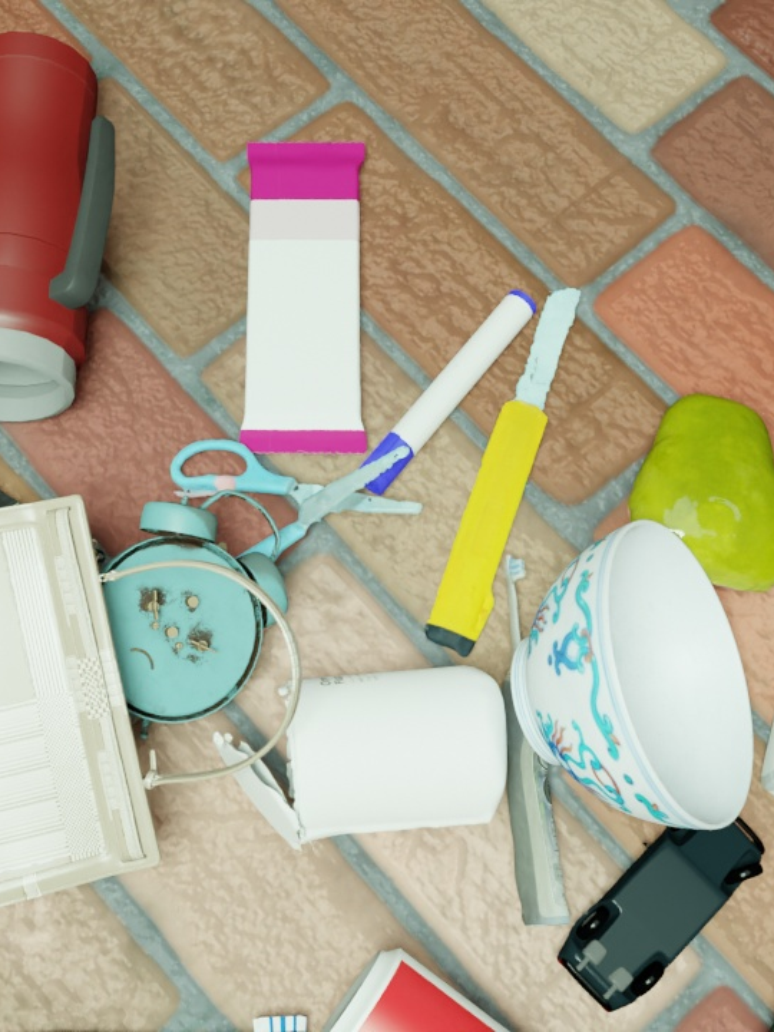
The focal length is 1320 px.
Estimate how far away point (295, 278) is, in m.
0.729
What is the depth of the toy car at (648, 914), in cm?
62.5
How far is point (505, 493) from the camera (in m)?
0.698
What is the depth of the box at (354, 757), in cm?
62.1
